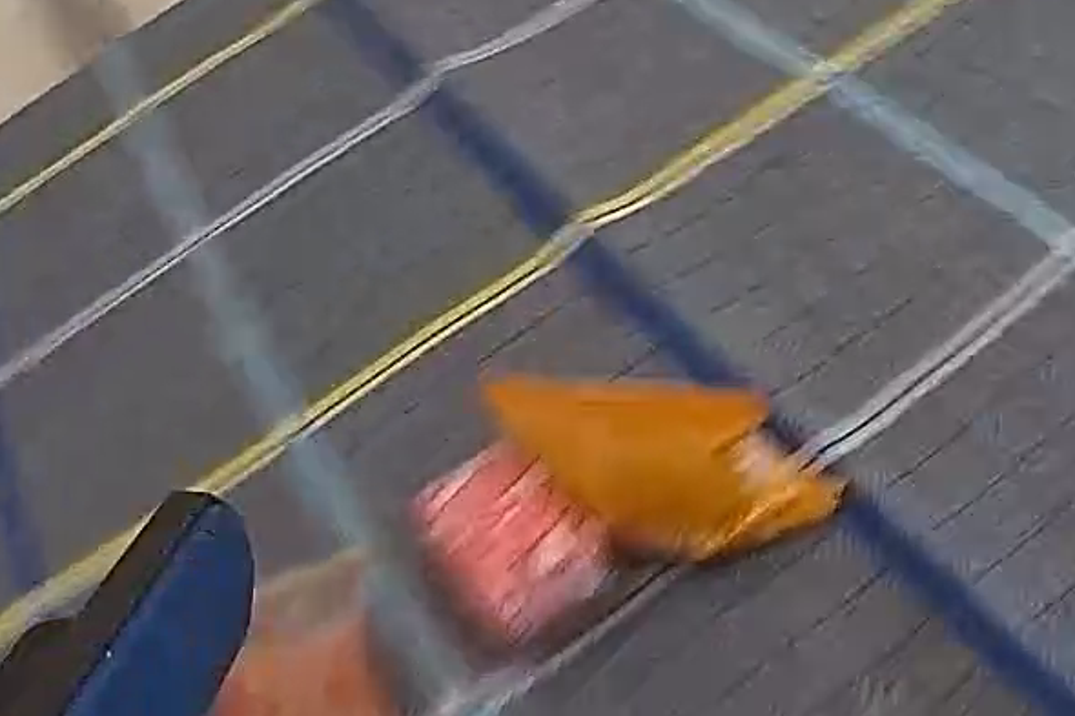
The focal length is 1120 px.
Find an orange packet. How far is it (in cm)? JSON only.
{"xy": [656, 461], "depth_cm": 24.5}
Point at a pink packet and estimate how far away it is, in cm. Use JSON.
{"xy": [511, 552], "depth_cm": 25.0}
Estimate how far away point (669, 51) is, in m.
0.404
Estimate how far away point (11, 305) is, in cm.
39.1
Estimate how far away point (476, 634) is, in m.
0.263
